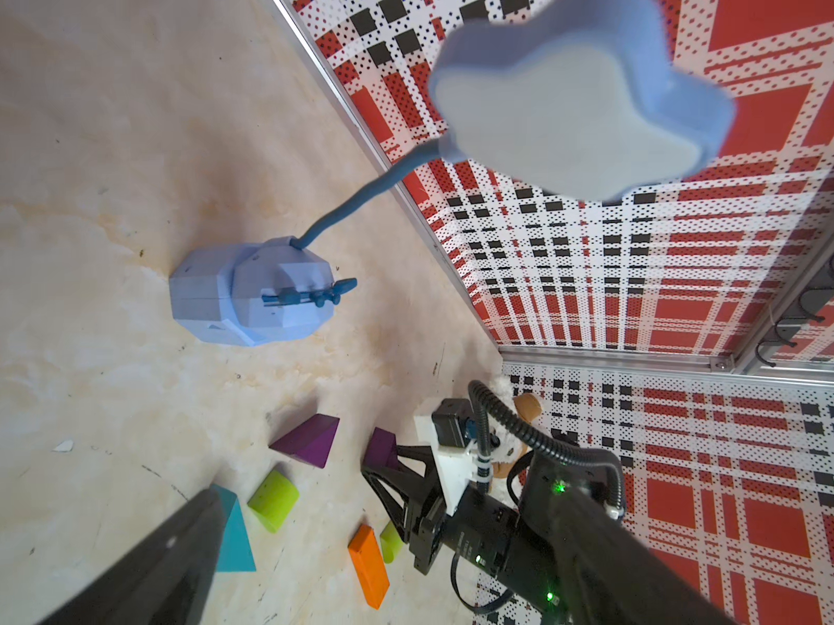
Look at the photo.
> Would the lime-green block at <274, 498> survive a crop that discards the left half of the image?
no
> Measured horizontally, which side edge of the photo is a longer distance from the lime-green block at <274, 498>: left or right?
right
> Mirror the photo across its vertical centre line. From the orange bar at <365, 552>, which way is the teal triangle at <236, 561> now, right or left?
right
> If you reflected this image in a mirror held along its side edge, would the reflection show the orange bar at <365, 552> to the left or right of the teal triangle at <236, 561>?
left
